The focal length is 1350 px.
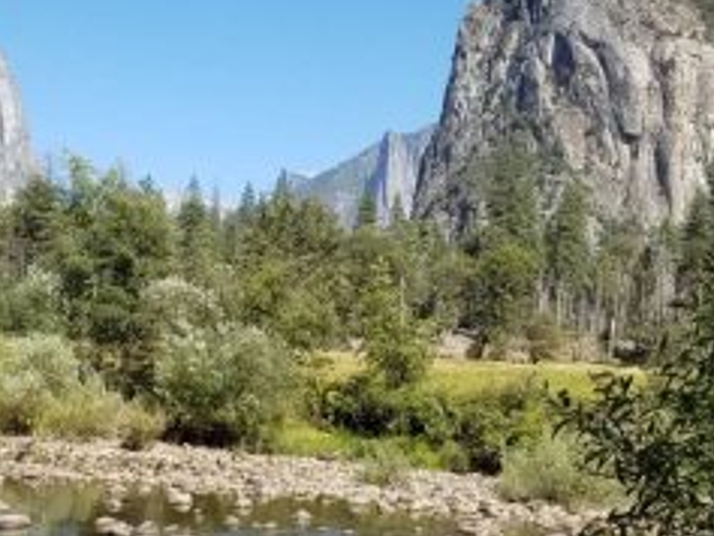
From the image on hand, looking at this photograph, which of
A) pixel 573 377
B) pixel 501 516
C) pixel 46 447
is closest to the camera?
pixel 501 516

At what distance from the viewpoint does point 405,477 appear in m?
42.6

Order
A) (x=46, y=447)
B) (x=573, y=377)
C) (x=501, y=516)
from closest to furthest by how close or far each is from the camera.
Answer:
(x=501, y=516) < (x=46, y=447) < (x=573, y=377)

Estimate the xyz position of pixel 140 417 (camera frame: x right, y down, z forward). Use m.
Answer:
(-7.71, 5.28, 47.78)

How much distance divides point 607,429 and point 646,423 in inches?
8.0

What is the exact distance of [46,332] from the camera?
53.5 m

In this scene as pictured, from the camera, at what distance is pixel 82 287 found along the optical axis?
2182 inches

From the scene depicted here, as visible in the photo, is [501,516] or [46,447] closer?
[501,516]

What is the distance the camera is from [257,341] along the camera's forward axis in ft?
159

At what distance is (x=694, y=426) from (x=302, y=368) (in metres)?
46.2

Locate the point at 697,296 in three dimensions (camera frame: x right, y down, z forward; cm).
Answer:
(190, 16, 758)

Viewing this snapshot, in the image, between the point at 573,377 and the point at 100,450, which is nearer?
the point at 100,450

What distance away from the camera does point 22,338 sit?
168 feet

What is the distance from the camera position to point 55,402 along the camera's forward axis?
46.7 metres

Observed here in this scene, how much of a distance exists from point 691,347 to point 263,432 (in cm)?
4171

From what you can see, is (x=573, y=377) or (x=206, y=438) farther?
(x=573, y=377)

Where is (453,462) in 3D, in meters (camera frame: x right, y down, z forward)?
(3.33, 6.74, 47.14)

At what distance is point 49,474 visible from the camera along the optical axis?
3957 cm

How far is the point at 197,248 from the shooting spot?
77599mm

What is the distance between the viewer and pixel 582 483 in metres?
39.0

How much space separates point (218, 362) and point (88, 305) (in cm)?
764

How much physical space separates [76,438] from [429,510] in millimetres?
15034

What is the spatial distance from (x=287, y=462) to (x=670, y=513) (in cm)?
3975
